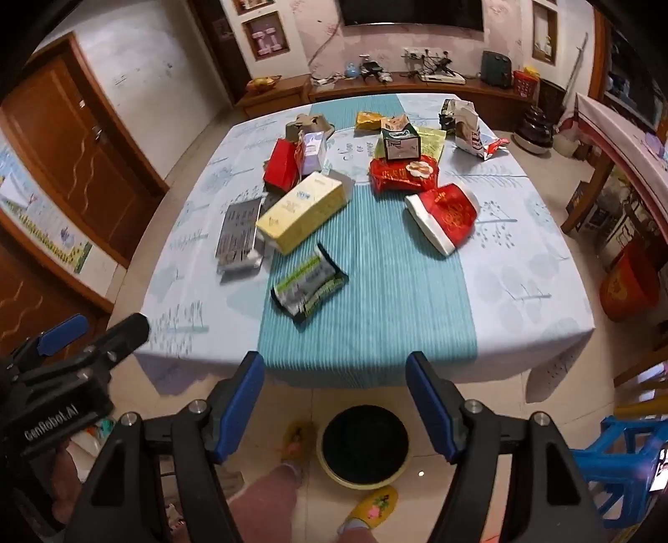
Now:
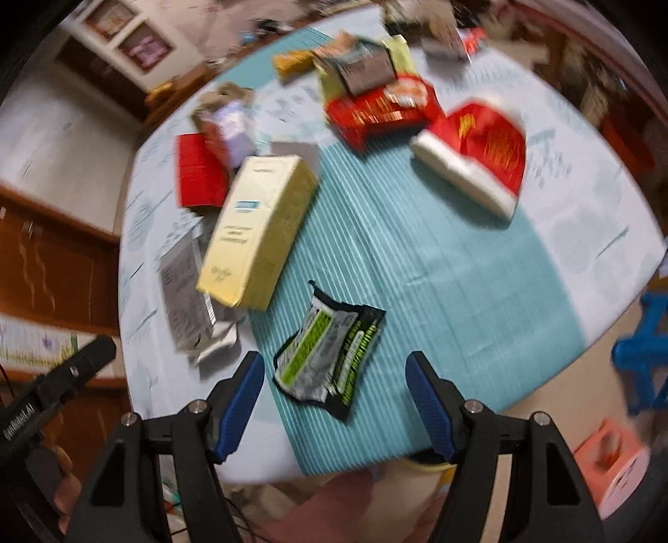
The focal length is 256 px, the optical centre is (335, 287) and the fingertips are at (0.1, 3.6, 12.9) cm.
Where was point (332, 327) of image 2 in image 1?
[319, 267]
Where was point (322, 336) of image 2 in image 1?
[312, 268]
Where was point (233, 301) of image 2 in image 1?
[274, 235]
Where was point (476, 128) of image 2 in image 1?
[444, 199]
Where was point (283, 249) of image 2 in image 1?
[311, 227]
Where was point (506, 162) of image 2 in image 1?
[455, 224]
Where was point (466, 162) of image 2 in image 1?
[428, 216]
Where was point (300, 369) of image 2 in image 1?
[291, 283]
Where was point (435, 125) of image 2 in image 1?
[424, 192]
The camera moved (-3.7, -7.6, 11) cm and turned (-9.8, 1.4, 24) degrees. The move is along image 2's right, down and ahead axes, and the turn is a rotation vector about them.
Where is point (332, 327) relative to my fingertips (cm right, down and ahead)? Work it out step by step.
In image 1: (319, 267)
Lens distortion: small
Without the rotation = (319, 267) rotated by (9.8, -1.4, -24) degrees = (296, 233)
Parallax in y = 233 − 327 = -94 px
Pixels from centre = 233 − 287 = -54 px
Depth = (focal length × move down − pixels from centre × move ahead) ÷ parallax = (256 × (-7.6) − (-54) × 11) ÷ (-94) = (-1945.6 − (-594)) ÷ (-94) = -1351.6 ÷ (-94) = 14.4 cm
Right of the camera = (x − centre x) × depth ÷ focal length = (332 − 335) × 14.4 ÷ 256 = -0.2 cm
Down from the camera = (y − centre y) × depth ÷ focal length = (327 − 287) × 14.4 ÷ 256 = 2.2 cm
Offset = (right, down, depth) − fingertips = (-0.2, 2.2, 14.4) − (0.1, 3.6, 12.9) = (-0.3, -1.4, 1.5) cm
Would closing now pinch that exact spot? no
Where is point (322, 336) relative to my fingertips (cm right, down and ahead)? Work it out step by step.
In image 1: (312, 268)
Lens distortion: small
Without the rotation = (312, 268) rotated by (9.8, -1.4, -24) degrees = (290, 237)
Parallax in y = 237 − 336 = -99 px
Pixels from centre = 237 − 287 = -50 px
Depth = (focal length × move down − pixels from centre × move ahead) ÷ parallax = (256 × (-7.6) − (-50) × 11) ÷ (-99) = (-1945.6 − (-550)) ÷ (-99) = -1395.6 ÷ (-99) = 14.1 cm
Right of the camera = (x − centre x) × depth ÷ focal length = (322 − 335) × 14.1 ÷ 256 = -0.7 cm
Down from the camera = (y − centre y) × depth ÷ focal length = (336 − 287) × 14.1 ÷ 256 = 2.7 cm
Offset = (right, down, depth) − fingertips = (-0.7, 2.7, 14.1) − (0.1, 3.6, 12.9) = (-0.8, -0.9, 1.2) cm
Would closing now pinch that exact spot? maybe
